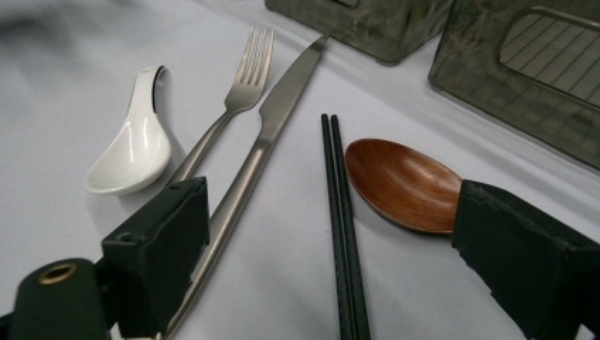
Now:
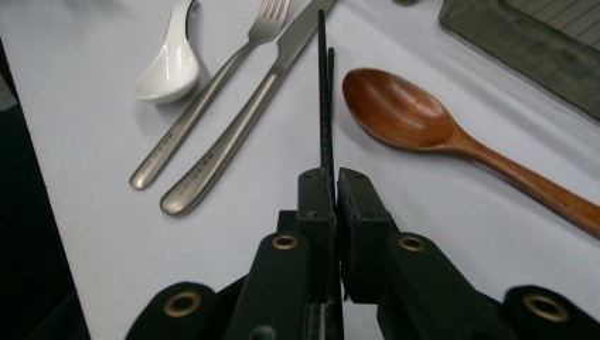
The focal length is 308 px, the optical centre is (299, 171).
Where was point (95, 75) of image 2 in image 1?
[40, 159]
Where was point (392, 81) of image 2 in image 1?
[398, 151]
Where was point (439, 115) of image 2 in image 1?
[456, 187]
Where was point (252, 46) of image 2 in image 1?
[231, 115]
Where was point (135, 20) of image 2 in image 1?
[91, 91]
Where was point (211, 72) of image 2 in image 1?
[185, 150]
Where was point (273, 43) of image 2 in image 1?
[255, 111]
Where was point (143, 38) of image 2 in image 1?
[102, 112]
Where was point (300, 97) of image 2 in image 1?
[293, 173]
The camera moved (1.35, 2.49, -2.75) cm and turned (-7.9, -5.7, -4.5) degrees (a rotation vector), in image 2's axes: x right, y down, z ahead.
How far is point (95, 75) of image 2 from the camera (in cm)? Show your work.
Match in image 1: (40, 159)
Lens distortion: small
With the camera's turn undone = (40, 159) rotated by (7.9, 5.7, 4.5) degrees = (87, 100)
Disparity in y = 100 - 75 = 25 px
Pixels from centre = 100 - 171 = -71 px
Depth = (focal length * move down - pixels from centre * move ahead) / disparity = (308 * 2.49 - (-71) * (-2.75)) / 25 = (766.92 - 195.25) / 25 = 571.67 / 25 = 22.9 cm
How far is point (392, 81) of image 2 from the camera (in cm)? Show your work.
Match in image 1: (398, 151)
Lens distortion: small
With the camera's turn undone = (398, 151) rotated by (7.9, 5.7, 4.5) degrees = (438, 116)
Disparity in x = 438 - 392 = 46 px
Pixels from centre = 438 - 299 = 139 px
Depth = (focal length * move right - pixels from centre * move ahead) / disparity = (308 * 1.35 - 139 * (-2.75)) / 46 = (415.8 - (-382.25)) / 46 = 798.05 / 46 = 17.3 cm
